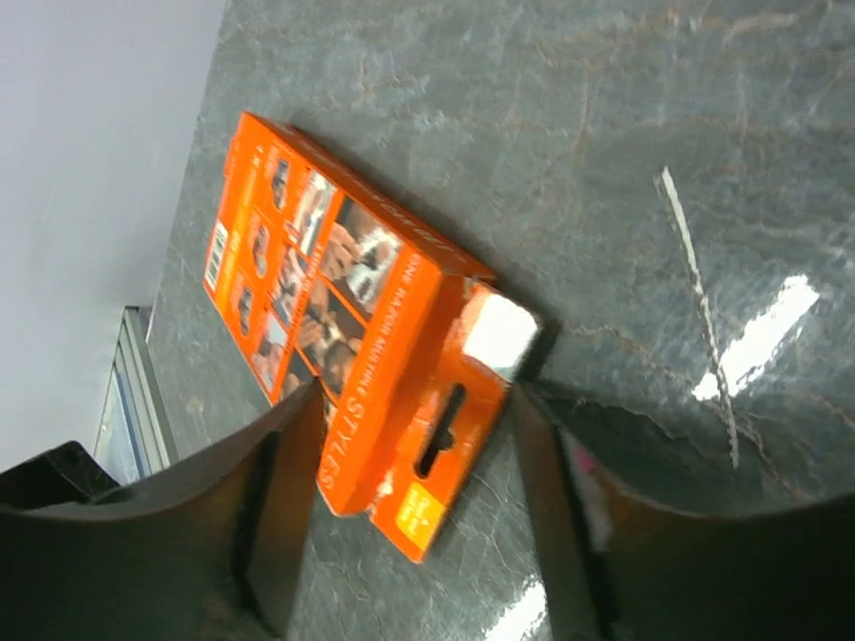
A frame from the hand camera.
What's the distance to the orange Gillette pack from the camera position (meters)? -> 0.186 meters.
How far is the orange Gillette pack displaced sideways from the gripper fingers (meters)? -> Left by 0.031 meters.
